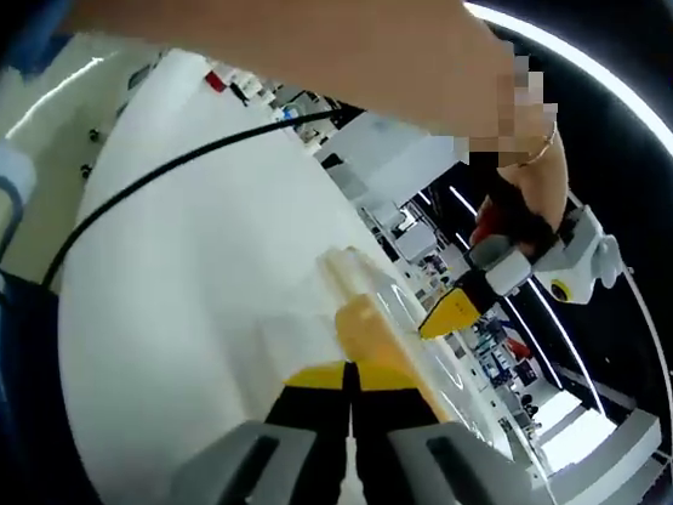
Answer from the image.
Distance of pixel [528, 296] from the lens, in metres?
Estimated at 4.021 m.
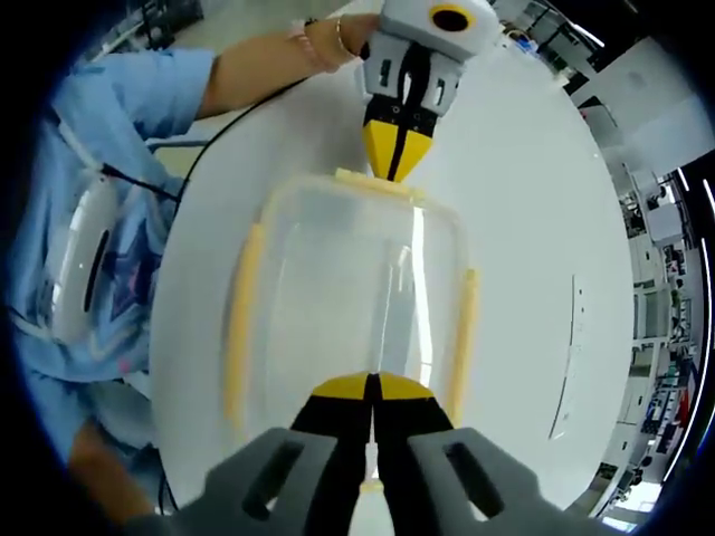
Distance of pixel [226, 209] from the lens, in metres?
Estimated at 0.192 m.
